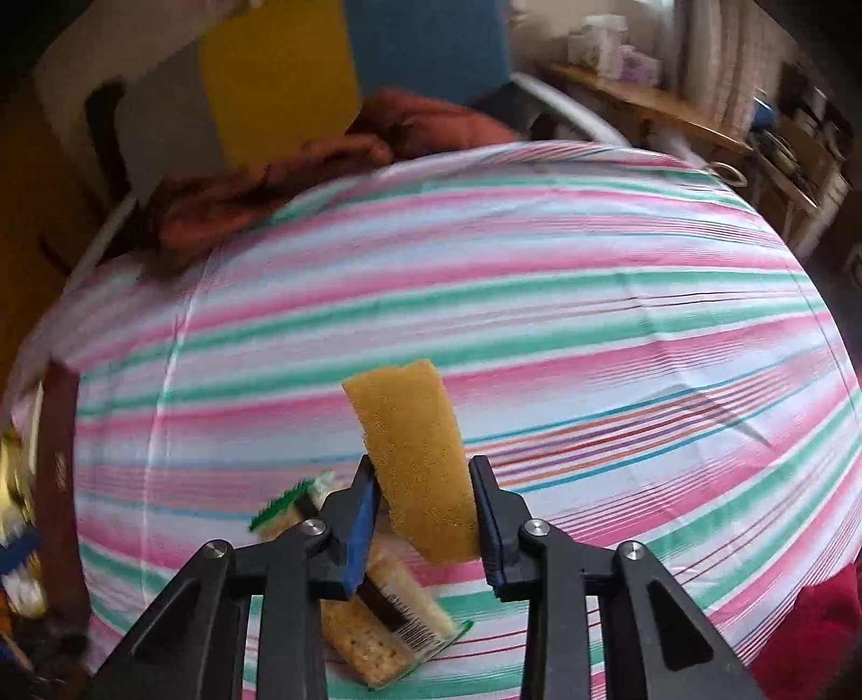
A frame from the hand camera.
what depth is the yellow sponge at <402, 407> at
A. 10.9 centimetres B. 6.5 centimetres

A

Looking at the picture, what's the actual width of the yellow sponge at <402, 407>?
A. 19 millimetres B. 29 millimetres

B

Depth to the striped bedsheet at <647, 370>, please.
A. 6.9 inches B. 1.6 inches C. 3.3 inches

A

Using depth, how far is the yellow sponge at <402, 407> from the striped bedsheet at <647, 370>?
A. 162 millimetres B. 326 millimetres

A

